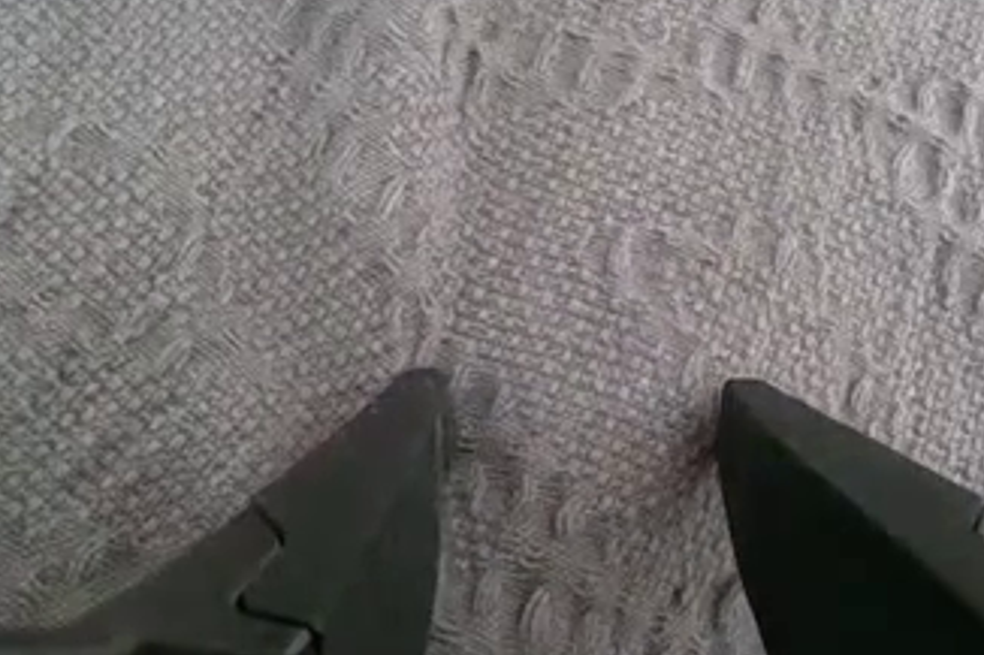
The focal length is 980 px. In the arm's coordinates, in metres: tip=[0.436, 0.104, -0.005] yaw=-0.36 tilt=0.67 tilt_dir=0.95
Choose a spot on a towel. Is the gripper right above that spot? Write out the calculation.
Towel: at (532, 360)
Spot straight below the gripper: (591, 429)
Gap right in the image ≈ -0.007 m
Gap up in the image ≈ 0.008 m
Image right, in the arm's axes = (cos(yaw), sin(yaw)) = (cos(-0.36), sin(-0.36)) = (0.936, -0.352)
Image up, in the arm's axes = (-sin(yaw), cos(yaw)) = (0.352, 0.936)
Move = gap right × image right + gap up × image up = -0.007 × (0.936, -0.352) + 0.008 × (0.352, 0.936) = (-0.004, 0.010) m
Target = tip + move = (0.436, 0.104) + (-0.004, 0.010) = (0.432, 0.114) m
Distance to move = √((-0.004)² + 0.010²) = 0.011 m
Lined up (within 0.02 m)? 0.011 < 0.02, so yes
